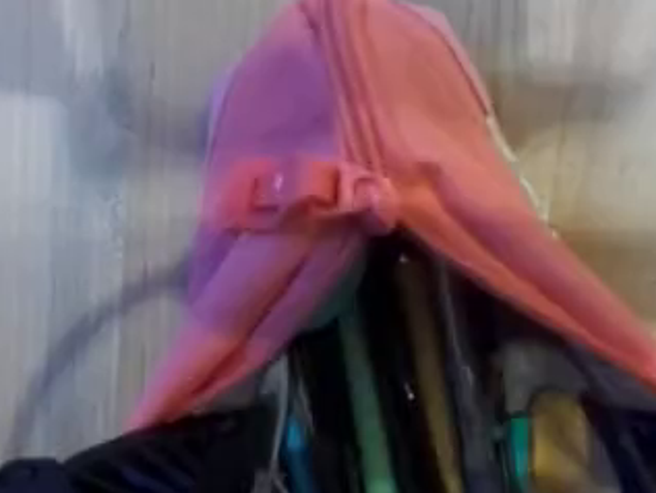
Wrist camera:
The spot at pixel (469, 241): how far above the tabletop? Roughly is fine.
92mm
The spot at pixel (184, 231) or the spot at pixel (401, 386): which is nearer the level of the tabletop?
the spot at pixel (184, 231)
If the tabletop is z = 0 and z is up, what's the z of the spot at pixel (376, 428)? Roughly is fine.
38mm
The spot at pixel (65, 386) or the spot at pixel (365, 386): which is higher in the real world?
the spot at pixel (365, 386)
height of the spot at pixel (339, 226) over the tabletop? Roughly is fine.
88mm
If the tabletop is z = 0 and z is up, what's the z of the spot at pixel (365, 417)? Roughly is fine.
38mm
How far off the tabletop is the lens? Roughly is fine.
251mm
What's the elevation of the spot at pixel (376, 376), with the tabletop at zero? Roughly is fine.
37mm
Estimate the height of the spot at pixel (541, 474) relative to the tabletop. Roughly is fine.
42mm
